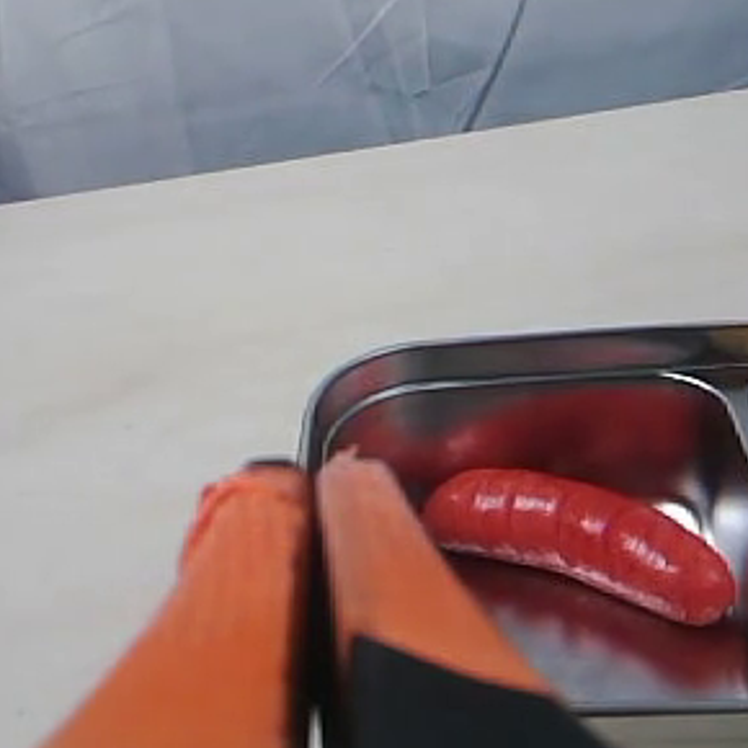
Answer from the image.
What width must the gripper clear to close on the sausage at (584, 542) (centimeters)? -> around 3 centimeters
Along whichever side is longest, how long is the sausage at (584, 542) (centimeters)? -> around 10 centimeters
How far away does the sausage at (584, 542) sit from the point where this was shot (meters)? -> around 0.38 meters
